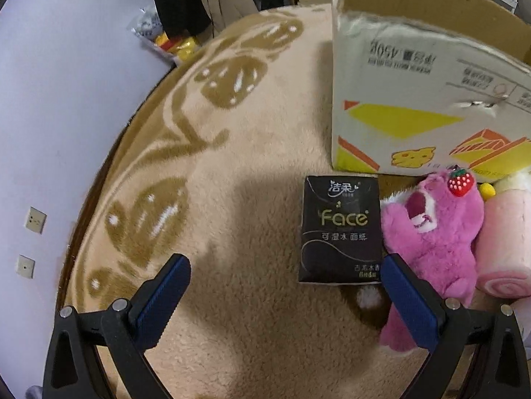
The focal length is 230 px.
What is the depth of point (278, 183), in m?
0.166
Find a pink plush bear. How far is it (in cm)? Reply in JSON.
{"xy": [435, 241], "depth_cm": 10.1}
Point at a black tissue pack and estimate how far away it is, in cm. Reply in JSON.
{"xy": [340, 235], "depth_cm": 12.1}
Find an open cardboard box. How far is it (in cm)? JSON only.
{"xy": [428, 90], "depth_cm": 7.4}
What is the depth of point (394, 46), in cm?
6.0
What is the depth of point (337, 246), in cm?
11.8
